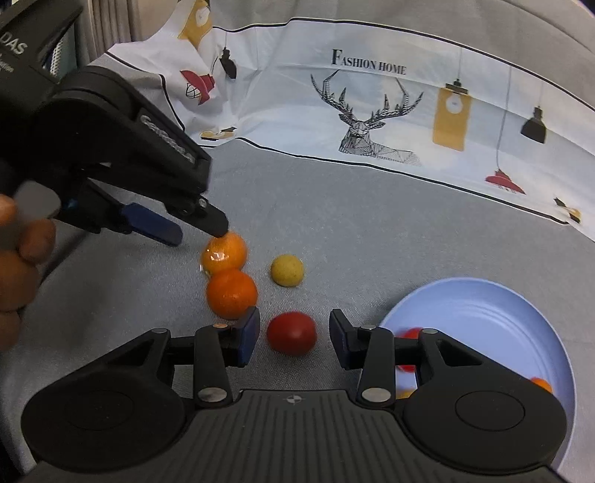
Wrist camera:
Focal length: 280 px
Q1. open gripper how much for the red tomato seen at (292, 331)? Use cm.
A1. 3.3

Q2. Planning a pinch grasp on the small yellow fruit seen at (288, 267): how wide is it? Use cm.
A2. 2.6

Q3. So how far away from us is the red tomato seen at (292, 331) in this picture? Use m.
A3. 0.174

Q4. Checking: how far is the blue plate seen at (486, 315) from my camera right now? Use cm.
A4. 18.7

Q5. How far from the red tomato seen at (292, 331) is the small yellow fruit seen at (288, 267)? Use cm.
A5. 5.6

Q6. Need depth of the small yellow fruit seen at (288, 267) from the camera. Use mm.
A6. 214

